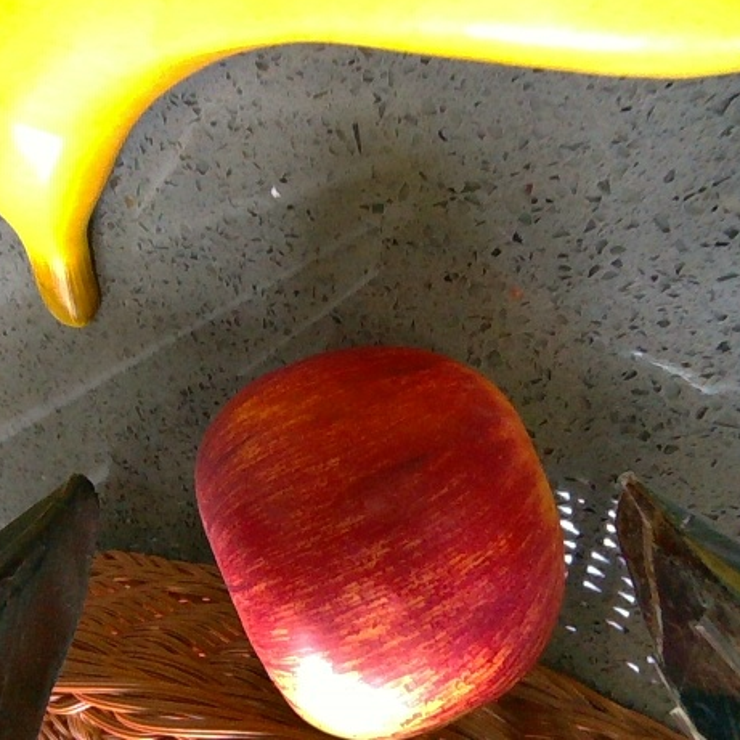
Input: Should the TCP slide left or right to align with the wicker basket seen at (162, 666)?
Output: left
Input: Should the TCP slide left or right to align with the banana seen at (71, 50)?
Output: left
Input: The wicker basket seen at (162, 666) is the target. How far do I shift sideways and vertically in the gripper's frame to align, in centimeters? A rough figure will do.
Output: 4 to the left, 6 down
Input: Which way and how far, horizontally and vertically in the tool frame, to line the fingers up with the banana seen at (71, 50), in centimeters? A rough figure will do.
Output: 5 to the left, 6 up
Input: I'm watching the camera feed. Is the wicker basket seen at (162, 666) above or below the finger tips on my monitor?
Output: below
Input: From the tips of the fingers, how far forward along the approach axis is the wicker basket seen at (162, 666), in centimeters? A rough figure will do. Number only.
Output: 1
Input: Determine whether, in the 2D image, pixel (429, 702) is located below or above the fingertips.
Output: below
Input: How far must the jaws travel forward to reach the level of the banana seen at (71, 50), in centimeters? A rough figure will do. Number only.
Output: 6
